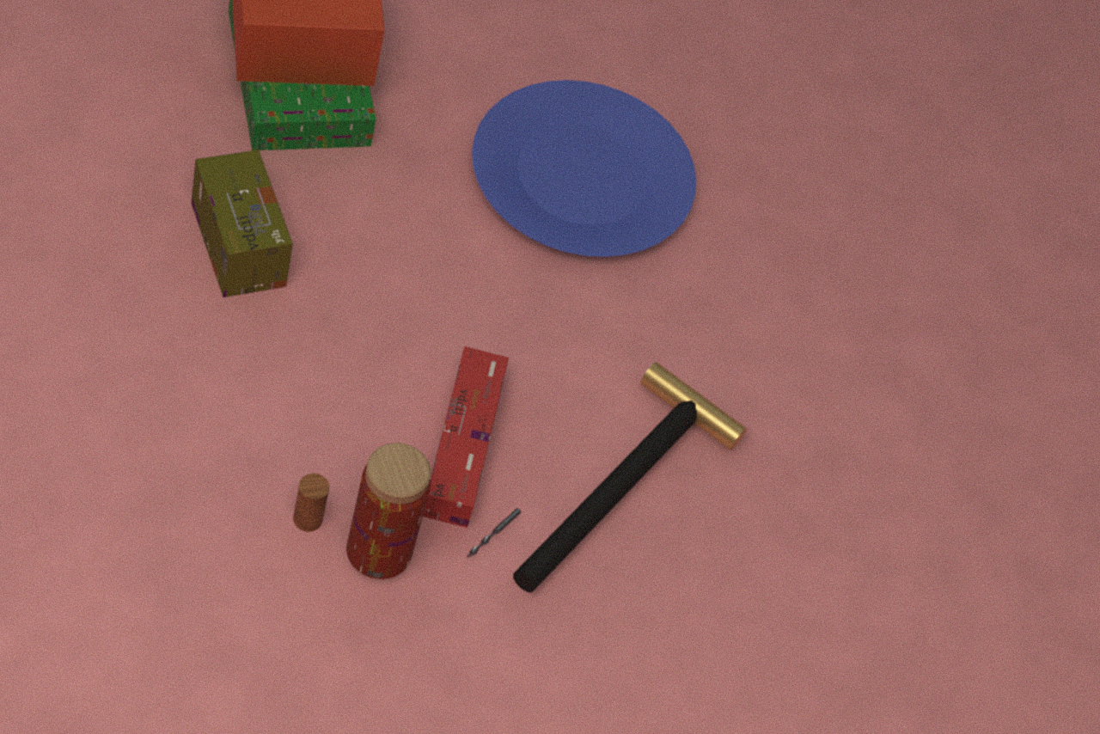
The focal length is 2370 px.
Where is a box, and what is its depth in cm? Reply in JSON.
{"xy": [241, 223], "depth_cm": 225.2}
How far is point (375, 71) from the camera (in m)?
2.398
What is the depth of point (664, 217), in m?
2.428
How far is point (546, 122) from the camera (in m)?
2.483
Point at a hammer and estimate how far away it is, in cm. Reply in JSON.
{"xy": [632, 468], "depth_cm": 222.5}
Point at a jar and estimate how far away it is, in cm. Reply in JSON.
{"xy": [388, 510], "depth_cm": 203.6}
